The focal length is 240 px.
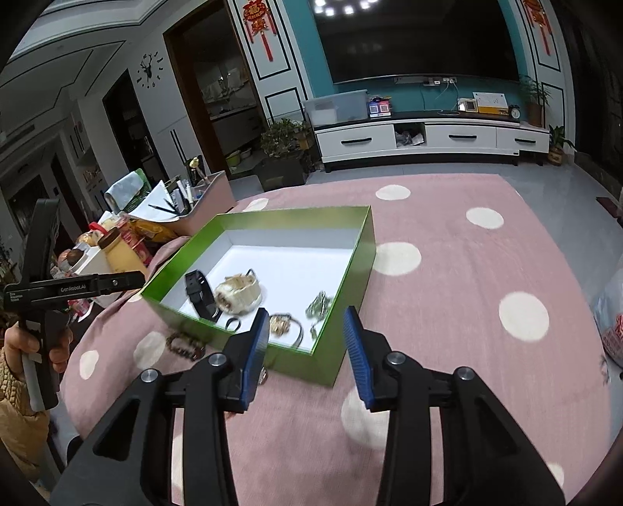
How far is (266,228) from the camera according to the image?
1.267ft

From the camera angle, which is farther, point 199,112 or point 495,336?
point 199,112

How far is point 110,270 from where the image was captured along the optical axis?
418 mm

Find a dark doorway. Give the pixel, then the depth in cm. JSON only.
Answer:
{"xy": [210, 78], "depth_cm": 311.7}

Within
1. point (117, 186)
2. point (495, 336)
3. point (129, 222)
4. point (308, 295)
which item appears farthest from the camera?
point (117, 186)

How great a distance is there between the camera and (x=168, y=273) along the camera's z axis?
325 mm

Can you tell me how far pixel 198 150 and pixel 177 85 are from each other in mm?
866

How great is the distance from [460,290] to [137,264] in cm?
58.8

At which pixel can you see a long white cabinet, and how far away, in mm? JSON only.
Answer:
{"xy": [428, 140], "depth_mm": 1479}

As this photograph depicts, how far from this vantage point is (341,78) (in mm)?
1570

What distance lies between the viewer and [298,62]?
1.569 m

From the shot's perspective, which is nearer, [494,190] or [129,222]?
[494,190]

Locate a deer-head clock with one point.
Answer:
(150, 70)

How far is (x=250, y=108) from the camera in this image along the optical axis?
11.112ft

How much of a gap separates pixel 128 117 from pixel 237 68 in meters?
2.058

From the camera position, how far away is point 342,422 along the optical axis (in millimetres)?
168

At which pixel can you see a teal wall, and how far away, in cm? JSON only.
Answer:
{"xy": [312, 51], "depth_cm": 148.4}

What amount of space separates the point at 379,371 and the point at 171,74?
3.093 metres

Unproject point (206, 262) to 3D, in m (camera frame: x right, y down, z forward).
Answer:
(-0.178, 0.017, 0.394)

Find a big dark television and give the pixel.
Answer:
(421, 39)

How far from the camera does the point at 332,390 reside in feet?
0.643

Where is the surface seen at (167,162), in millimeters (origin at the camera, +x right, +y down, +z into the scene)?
(-1861, -1199, 2611)
